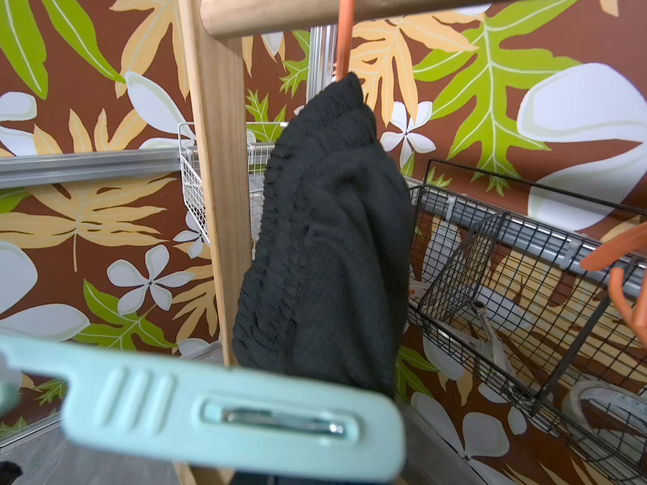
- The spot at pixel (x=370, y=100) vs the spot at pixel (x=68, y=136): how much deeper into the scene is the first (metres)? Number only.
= 0.147
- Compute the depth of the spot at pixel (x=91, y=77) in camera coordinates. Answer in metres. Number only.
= 0.333
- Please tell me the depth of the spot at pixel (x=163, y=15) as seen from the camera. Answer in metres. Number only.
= 0.360
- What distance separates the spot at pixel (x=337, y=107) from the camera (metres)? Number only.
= 0.133
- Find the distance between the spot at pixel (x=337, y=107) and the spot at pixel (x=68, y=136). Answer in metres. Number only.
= 0.417
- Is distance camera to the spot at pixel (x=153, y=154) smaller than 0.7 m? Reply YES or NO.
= YES
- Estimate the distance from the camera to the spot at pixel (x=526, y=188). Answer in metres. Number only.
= 0.347
